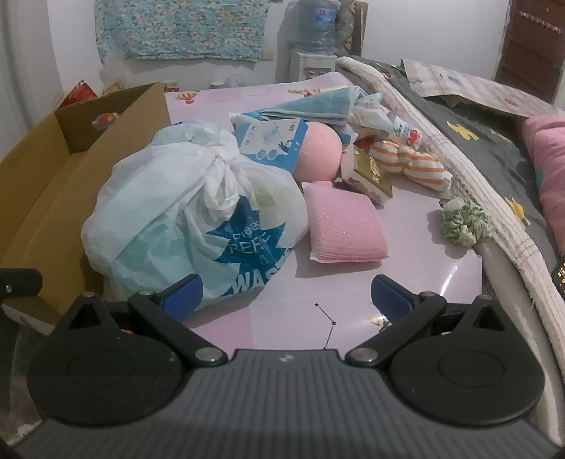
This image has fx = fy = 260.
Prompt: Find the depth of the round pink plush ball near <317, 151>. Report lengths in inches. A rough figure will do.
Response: About 13 inches

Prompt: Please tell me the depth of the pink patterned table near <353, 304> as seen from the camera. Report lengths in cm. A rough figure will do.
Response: About 24 centimetres

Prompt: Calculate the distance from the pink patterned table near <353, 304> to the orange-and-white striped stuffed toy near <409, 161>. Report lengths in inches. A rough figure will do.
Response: About 9 inches

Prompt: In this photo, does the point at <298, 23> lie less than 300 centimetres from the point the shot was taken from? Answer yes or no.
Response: Yes

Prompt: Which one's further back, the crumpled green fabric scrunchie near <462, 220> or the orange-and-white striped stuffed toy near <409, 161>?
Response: The orange-and-white striped stuffed toy

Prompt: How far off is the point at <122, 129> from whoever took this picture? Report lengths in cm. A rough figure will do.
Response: About 27 centimetres

